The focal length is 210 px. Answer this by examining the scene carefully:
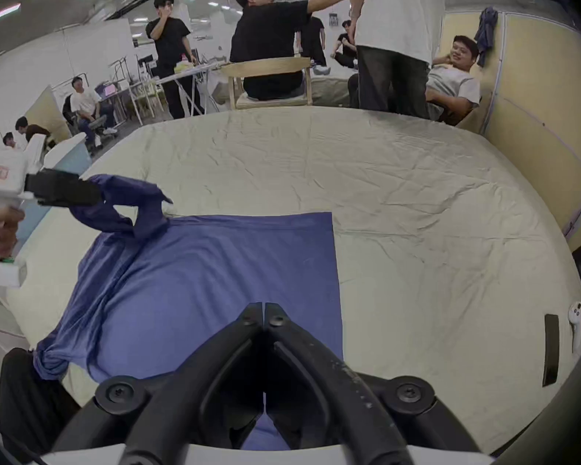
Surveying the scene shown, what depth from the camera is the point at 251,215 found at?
40.2 cm

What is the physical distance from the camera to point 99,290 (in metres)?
0.272

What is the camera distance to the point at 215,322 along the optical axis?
267mm

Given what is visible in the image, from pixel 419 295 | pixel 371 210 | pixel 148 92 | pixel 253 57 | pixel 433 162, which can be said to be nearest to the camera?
pixel 419 295

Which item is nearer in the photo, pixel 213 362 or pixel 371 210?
pixel 213 362

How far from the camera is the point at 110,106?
2.144m

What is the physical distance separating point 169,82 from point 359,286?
8.151 feet

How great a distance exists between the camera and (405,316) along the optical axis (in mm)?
261

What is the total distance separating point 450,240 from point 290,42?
4.207ft

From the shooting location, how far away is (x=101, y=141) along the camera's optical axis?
230.6 centimetres

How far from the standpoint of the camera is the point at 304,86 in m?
1.125

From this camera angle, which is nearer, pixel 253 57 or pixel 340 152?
pixel 340 152

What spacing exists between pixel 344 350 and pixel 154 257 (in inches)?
13.89

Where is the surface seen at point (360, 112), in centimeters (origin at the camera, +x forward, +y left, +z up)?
(79.6, -32.3, 52.4)

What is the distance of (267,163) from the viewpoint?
519 mm

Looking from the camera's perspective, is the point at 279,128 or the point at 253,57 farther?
the point at 253,57

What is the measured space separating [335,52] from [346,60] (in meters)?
0.293

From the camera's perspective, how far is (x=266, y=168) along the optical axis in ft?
1.659

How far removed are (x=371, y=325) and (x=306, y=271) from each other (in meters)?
0.127

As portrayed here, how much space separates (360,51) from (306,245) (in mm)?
930

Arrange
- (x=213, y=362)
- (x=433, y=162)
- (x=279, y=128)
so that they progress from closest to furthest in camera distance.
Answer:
(x=213, y=362) < (x=433, y=162) < (x=279, y=128)

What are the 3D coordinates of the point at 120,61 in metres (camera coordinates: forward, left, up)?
(2.421, 3.687, 3.761)

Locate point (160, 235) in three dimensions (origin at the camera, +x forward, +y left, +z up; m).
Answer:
(0.368, 0.260, -0.011)
